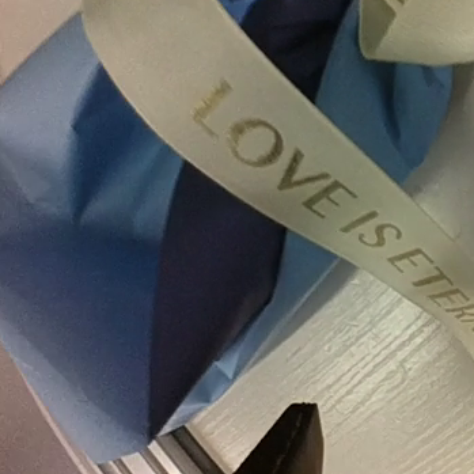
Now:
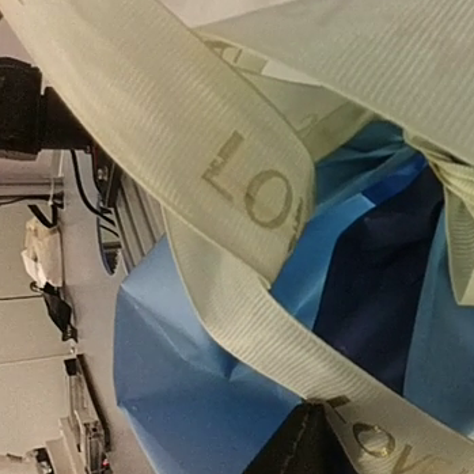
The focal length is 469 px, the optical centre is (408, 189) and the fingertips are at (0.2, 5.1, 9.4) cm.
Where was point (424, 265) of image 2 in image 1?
[328, 50]
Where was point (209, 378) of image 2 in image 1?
[55, 223]
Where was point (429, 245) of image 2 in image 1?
[336, 29]
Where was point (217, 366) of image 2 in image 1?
[68, 206]
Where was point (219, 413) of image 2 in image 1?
[67, 255]
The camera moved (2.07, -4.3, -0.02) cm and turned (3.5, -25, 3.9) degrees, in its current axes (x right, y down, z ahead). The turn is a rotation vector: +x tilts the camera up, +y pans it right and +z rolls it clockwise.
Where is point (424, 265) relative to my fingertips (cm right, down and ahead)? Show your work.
In image 1: (328, 50)
Lens distortion: small
Without the rotation = (328, 50) rotated by (-3.5, 25, -3.9) degrees = (527, 78)
Shift in y = 78 - 265 = -187 px
Pixels from centre = 78 - 189 = -111 px
Depth = (focal length * move down - pixels from centre * move ahead) / shift = (469 * (-4.3) - (-111) * (-0.02)) / (-187) = (-2016.7 - 2.22) / (-187) = -2018.92 / (-187) = 10.8 cm
Right of the camera = (x - centre x) * depth / focal length = (424 - 408) * 10.8 / 469 = 0.4 cm
Down from the camera = (y - centre y) * depth / focal length = (265 - 189) * 10.8 / 469 = 1.8 cm
From the fingertips = (right, down, depth) - fingertips = (0.4, 1.8, 10.8) - (0.2, 5.1, 9.4) = (0.2, -3.3, 1.4) cm
If I closed now, would that point be between the fingertips? no
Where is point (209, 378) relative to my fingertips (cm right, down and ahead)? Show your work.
In image 1: (55, 223)
Lens distortion: too large to triangulate
Depth ≈ 15.2 cm
Right of the camera ≈ -7.3 cm
Down from the camera ≈ 6.9 cm
From the fingertips = (right, down, depth) - fingertips = (-7.3, 6.9, 15.2) - (0.2, 5.1, 9.4) = (-7.5, 1.8, 5.8) cm
If I closed now, would that point be between the fingertips? no
